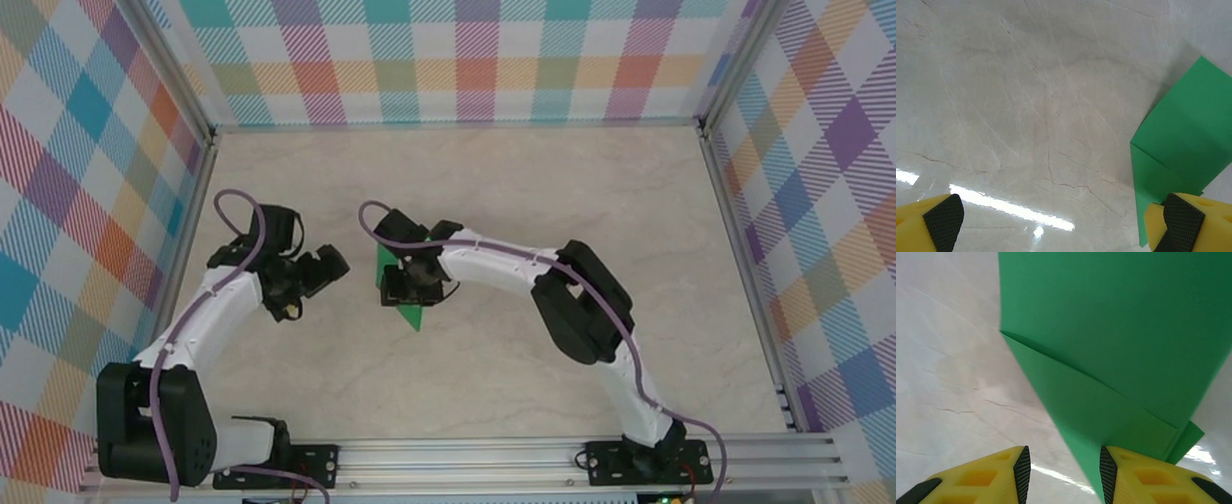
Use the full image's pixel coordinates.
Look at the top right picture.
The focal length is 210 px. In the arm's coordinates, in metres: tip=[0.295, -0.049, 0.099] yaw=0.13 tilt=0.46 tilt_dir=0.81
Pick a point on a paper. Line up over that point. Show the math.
Paper: pixel (1185, 141)
Where the gripper would land: (1025, 153)
Gap right in the image ≈ 0.166 m
Gap up in the image ≈ -0.004 m
Image right, in the arm's axes = (cos(yaw), sin(yaw)) = (cos(0.13), sin(0.13)) = (0.992, 0.130)
Image up, in the arm's axes = (-sin(yaw), cos(yaw)) = (-0.130, 0.992)
Move = gap right * image right + gap up * image up = 0.166 * (0.992, 0.130) + (-0.004) * (-0.130, 0.992) = (0.165, 0.018) m
Goal = tip + move = (0.295, -0.049) + (0.165, 0.018) = (0.460, -0.031) m
Length of the move = sqrt(0.165^2 + 0.018^2) = 0.166 m
Lined up before the move (within 0.02 m)? 0.166 >= 0.02, so no
